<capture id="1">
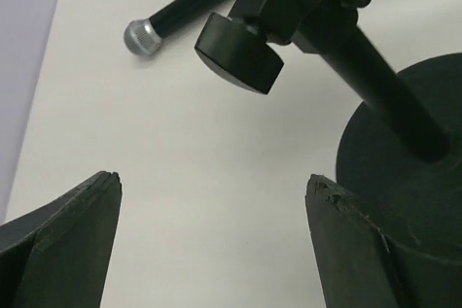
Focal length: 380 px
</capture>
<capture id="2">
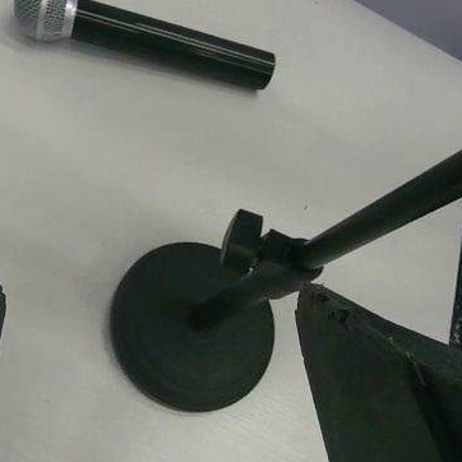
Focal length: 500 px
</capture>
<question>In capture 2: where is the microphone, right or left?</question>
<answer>left</answer>
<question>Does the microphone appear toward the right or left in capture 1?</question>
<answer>left</answer>
